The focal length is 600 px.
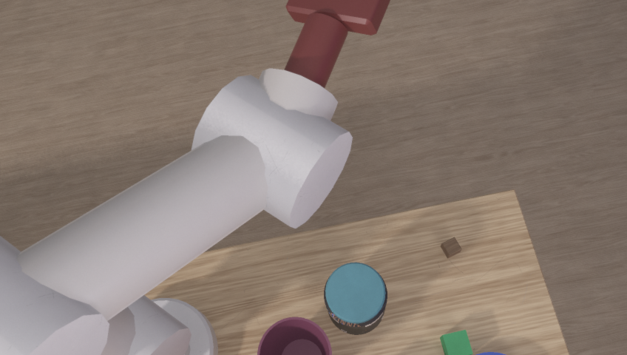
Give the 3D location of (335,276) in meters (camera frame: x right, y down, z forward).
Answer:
(0.027, 0.121, 0.731)

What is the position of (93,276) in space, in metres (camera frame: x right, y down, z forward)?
(-0.167, 0.076, 0.457)

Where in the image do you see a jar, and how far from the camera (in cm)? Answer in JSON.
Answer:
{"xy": [356, 298], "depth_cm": 72.0}

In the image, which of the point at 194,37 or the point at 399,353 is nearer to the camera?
the point at 399,353

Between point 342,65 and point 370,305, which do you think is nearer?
point 370,305

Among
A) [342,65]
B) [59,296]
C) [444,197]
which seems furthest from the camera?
[342,65]

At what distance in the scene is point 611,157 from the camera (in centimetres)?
152.5

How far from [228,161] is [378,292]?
285 mm

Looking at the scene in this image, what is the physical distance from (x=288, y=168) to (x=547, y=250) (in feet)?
3.61

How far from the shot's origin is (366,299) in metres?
0.72

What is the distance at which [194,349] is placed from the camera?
2.579 feet

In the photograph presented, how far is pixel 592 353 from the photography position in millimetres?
1362

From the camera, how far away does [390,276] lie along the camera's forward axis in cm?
83.6

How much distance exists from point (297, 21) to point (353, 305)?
0.34 meters

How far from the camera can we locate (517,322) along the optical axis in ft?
2.63

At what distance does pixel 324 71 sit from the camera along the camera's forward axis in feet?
1.98

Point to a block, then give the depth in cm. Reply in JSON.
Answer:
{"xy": [451, 248], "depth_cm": 82.5}

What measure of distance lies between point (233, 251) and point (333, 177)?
299 mm

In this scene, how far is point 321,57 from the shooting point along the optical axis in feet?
1.97
